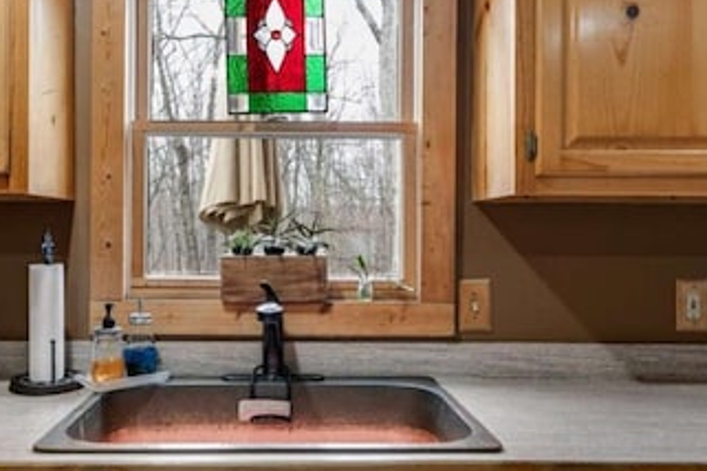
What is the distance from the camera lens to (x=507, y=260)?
2.15m

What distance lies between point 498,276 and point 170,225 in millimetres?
906

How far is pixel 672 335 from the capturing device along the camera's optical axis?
7.17 feet

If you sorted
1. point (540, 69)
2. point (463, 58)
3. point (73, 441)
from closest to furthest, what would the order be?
point (73, 441), point (540, 69), point (463, 58)

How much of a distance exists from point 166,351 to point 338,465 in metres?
0.81

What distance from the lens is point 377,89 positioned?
2247mm

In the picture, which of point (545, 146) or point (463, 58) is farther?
point (463, 58)

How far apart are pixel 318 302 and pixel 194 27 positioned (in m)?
0.85

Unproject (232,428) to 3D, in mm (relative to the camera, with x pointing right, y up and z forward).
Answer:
(-306, -482, 1963)

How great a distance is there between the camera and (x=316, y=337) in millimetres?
2075

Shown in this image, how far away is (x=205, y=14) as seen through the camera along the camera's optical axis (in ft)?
7.20

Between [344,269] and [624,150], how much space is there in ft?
2.61

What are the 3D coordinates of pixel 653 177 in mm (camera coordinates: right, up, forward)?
(639, 126, 1788)

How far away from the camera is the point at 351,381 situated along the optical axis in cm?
204

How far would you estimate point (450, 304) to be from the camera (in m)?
2.12

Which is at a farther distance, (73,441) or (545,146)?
(545,146)

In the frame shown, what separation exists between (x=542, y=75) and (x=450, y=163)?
16.6 inches

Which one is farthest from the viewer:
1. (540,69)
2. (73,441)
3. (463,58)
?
(463,58)

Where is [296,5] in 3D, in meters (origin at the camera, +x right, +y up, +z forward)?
(-0.15, 0.60, 2.06)

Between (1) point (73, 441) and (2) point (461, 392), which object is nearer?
(1) point (73, 441)

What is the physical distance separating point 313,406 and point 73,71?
1071mm

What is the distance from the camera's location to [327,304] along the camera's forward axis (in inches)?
82.1

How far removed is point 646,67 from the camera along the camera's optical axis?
5.83 feet
